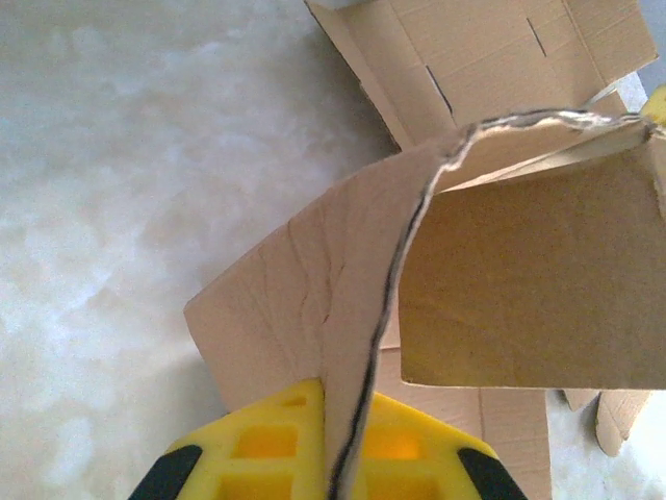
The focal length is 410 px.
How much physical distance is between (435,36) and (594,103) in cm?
20.0

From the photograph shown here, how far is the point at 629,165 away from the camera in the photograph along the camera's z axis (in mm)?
138

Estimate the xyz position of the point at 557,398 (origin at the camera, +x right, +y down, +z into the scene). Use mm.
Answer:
(178, 111, 312)

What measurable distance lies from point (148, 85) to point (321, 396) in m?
0.190

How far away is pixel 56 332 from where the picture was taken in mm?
173

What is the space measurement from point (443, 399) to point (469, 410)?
0.078ft

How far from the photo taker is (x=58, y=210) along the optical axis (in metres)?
0.180

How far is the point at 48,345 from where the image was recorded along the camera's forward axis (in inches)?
6.75

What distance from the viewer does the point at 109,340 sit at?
18.2cm

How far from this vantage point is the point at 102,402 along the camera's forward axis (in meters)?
0.177

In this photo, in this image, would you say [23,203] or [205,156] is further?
[205,156]

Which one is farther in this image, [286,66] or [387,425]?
[286,66]

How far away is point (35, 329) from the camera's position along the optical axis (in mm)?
170

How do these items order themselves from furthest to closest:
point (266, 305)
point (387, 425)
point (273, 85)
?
point (273, 85)
point (266, 305)
point (387, 425)

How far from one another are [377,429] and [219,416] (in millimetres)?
150

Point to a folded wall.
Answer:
(520, 281)

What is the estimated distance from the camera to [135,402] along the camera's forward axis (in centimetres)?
18.3

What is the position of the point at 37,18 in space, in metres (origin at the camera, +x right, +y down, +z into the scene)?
(-0.133, -0.108, 0.187)
